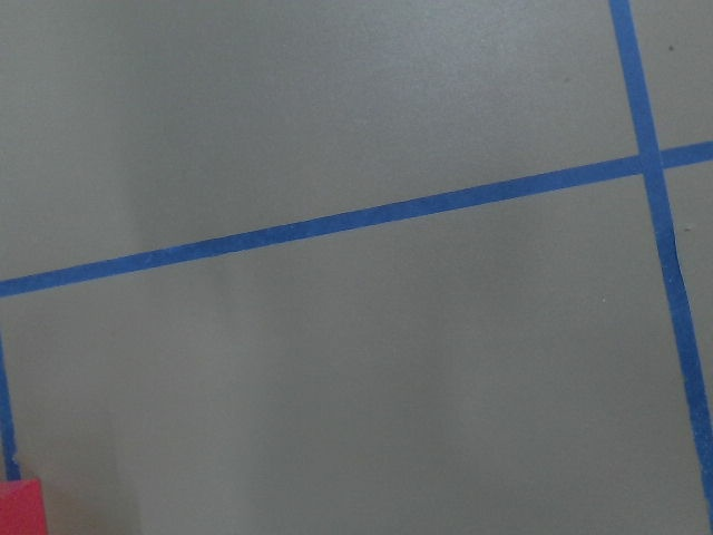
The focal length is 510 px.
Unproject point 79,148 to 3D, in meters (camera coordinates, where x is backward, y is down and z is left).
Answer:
(-0.314, -0.071, 0.169)

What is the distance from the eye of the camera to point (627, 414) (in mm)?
270

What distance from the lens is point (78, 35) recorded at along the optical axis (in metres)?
0.315

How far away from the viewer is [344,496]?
28.9 centimetres

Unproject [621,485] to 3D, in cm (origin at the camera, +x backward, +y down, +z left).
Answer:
(-26.9, 11.6, -13.9)

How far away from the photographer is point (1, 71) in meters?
0.322

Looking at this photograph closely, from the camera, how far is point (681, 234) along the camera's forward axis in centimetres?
26.8

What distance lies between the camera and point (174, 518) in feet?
0.989

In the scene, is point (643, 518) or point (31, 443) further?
point (31, 443)

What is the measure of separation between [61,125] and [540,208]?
0.289 meters

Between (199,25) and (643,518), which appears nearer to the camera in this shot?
(643,518)

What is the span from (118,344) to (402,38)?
0.244 metres

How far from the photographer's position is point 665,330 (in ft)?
0.879

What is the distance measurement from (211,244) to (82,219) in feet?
0.274

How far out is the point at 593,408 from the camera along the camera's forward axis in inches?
10.71

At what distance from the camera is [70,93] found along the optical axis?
0.315m

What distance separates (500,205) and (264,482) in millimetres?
205

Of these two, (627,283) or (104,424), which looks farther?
(104,424)

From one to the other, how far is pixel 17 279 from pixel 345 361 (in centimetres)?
21.1

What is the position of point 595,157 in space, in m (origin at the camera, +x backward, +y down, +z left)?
(-0.274, -0.058, -0.127)

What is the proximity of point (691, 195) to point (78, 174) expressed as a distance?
0.348 metres
